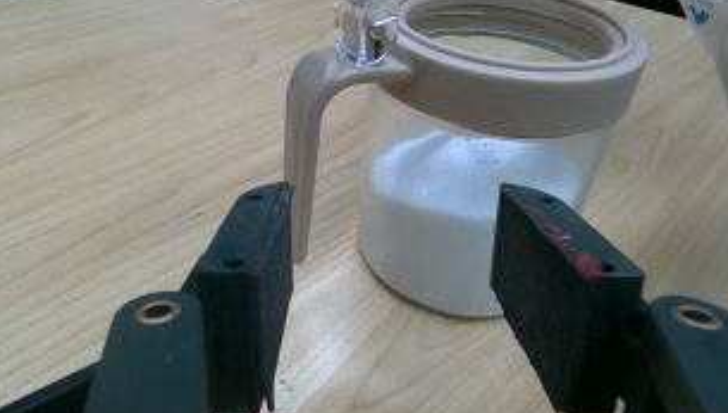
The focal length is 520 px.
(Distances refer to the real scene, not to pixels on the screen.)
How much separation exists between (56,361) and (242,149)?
13.2cm

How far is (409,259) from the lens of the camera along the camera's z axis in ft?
0.58

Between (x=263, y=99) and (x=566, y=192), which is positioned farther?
(x=263, y=99)

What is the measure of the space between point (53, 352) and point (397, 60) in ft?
0.46

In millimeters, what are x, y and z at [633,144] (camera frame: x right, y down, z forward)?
(147, -34, 287)

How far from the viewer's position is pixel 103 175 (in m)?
0.23

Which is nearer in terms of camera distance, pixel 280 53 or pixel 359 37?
pixel 359 37

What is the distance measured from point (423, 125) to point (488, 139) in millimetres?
18

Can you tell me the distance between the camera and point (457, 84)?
0.431ft

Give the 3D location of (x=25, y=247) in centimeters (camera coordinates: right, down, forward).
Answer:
(-13.2, 1.6, 19.6)

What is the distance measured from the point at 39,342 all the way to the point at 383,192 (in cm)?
12.2

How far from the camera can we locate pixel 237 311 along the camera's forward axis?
0.230 feet

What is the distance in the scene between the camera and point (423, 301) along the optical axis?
0.18 m

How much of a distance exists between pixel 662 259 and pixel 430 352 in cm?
11.2

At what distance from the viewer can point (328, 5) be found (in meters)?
0.44

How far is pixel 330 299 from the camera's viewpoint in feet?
0.62

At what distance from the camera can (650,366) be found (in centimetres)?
6.8

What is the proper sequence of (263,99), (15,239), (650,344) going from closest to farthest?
(650,344)
(15,239)
(263,99)

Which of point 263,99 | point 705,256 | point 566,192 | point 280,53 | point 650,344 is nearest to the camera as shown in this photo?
point 650,344

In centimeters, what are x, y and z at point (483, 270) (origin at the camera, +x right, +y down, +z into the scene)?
(3.8, 2.1, 17.0)

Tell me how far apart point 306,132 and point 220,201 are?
0.10 m

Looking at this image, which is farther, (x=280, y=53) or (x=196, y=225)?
(x=280, y=53)

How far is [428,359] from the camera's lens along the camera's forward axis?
0.17 metres
